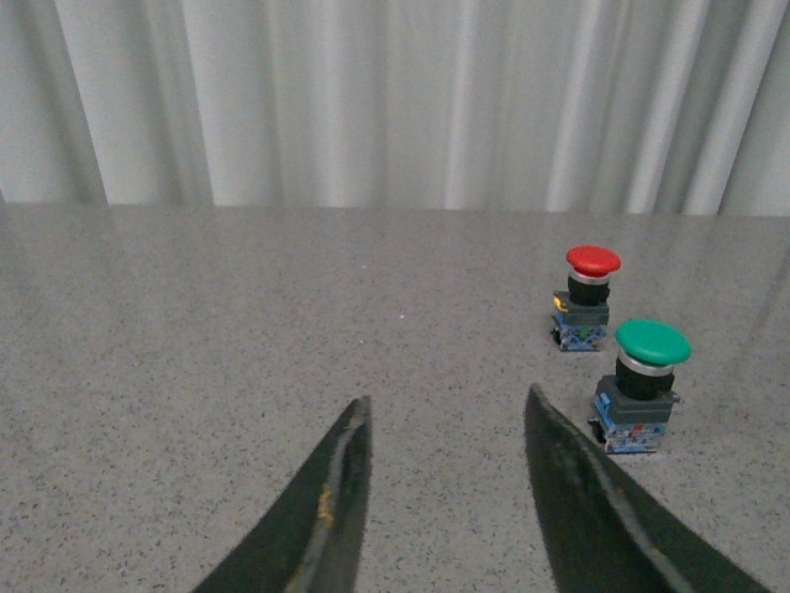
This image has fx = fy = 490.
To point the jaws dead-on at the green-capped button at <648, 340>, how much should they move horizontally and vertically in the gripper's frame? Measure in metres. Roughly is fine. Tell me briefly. You'd move 0.13 metres right and 0.08 metres down.
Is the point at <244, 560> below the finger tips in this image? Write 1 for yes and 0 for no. 1.
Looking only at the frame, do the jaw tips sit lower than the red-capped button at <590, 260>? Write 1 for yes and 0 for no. 1.
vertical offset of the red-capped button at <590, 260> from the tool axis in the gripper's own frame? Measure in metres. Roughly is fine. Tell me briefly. Move 0.08 metres down.
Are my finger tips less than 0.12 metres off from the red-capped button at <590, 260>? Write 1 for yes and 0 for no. 0
